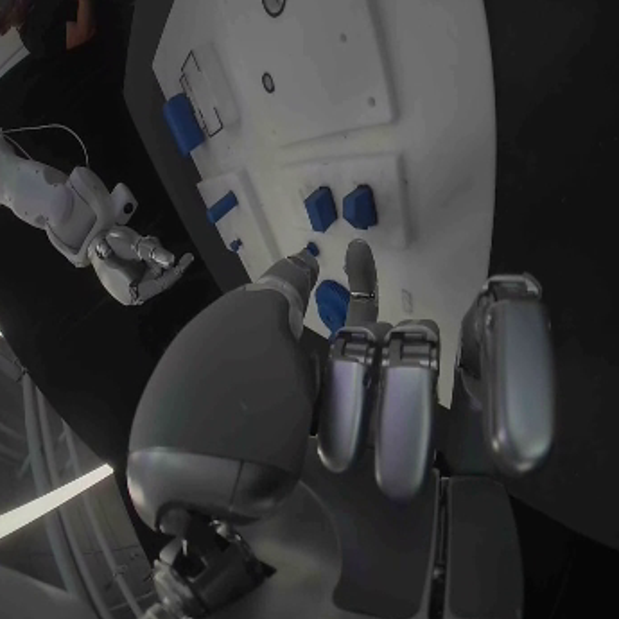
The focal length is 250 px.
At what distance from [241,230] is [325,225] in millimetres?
184

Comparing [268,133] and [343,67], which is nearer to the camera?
[343,67]

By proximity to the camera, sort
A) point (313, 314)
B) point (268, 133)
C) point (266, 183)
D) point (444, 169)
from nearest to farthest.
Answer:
point (444, 169) < point (268, 133) < point (266, 183) < point (313, 314)

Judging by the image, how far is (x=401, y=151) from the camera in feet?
0.395

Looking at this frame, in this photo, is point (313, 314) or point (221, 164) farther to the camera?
point (313, 314)

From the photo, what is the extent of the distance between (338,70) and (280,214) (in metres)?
0.155

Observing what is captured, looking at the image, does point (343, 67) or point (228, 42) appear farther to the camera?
point (228, 42)

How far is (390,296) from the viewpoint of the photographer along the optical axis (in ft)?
0.660

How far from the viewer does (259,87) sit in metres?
0.151

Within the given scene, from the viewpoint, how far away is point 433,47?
0.248 ft

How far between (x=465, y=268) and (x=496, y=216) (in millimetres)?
34

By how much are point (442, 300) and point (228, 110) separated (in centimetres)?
22.4

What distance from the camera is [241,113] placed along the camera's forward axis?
0.197 m

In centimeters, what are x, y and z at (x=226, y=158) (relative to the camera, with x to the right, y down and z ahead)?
(-10.0, -14.5, 26.4)

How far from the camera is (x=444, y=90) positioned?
0.085 meters

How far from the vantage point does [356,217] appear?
0.140 metres

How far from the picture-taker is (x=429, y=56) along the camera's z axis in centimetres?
7.9

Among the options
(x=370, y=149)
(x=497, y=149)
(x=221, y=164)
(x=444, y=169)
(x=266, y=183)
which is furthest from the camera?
(x=221, y=164)

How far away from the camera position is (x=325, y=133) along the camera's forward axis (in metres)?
0.140

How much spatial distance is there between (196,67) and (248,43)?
72 millimetres

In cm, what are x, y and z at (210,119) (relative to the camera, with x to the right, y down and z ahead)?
(-9.8, -15.0, 20.2)

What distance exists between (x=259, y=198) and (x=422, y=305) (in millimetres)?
195

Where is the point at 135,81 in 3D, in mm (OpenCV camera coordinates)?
(-365, -377, 345)
